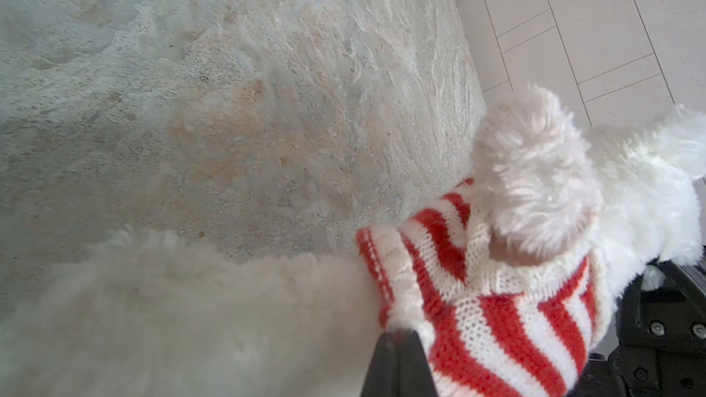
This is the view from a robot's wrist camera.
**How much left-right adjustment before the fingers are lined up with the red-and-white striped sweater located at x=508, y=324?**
Right by 4 cm.

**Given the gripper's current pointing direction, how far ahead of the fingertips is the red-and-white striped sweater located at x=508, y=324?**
2 cm.

